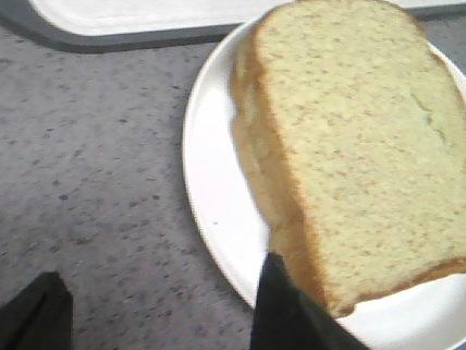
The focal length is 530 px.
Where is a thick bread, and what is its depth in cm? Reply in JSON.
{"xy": [378, 198], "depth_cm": 23.5}
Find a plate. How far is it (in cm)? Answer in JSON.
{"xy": [417, 324], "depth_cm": 25.3}
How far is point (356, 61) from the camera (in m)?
0.256
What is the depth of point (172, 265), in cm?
23.8
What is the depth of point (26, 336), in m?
0.092
